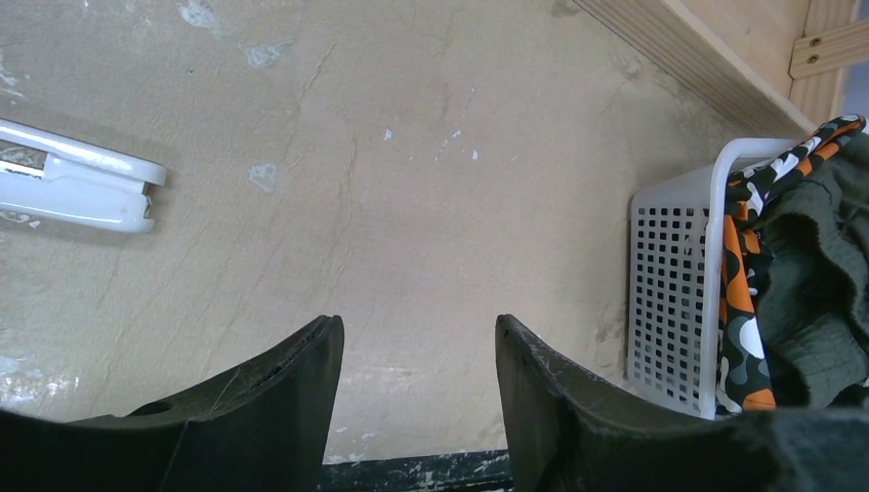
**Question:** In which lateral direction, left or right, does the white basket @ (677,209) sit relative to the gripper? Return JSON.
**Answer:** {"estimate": "right"}

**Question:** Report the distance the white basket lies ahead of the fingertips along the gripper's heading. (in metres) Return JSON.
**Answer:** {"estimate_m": 0.183}

